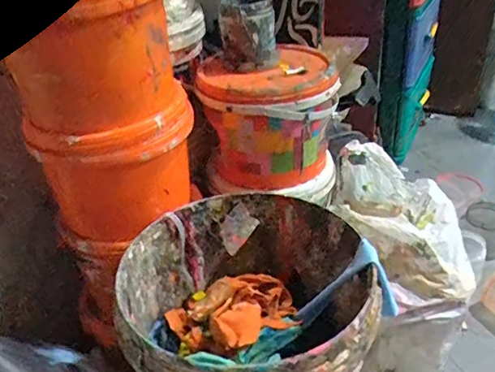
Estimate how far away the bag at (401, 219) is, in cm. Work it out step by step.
Endpoints: (342, 147), (470, 296)
Physical size ≈ 33.0 cm
Size in the image = √((470 − 342)² + (296 − 147)²) = 196 px
Focal length ≈ 500 px
Distance from the camera = focal length × physical size ÷ size in the image = 500 × 33.0 ÷ 196 = 84.2 cm
